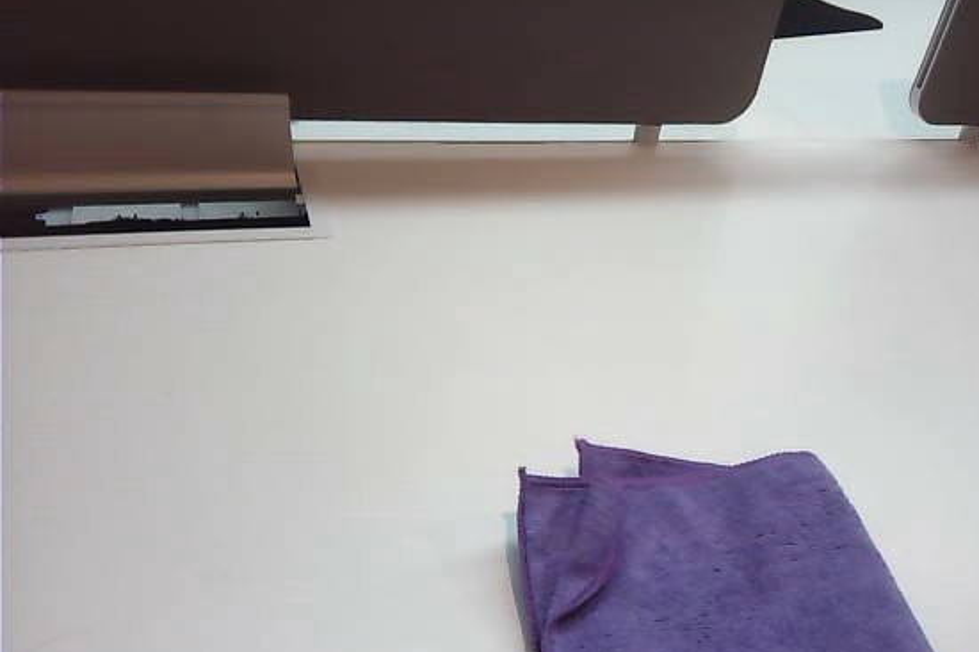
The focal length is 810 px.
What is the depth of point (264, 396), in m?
0.409
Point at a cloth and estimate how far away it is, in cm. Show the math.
Pixel: (730, 613)
Opposite edges: (527, 643), (893, 578)
Size in pixels = sqrt((893 - 527)^2 + (643 - 578)^2) = 372 px
Real size ≈ 15.8 cm
Distance = focal length * real size / size in pixels = 810 * 15.8 / 372 = 34.4 cm
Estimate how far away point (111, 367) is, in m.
0.409
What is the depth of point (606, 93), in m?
0.698
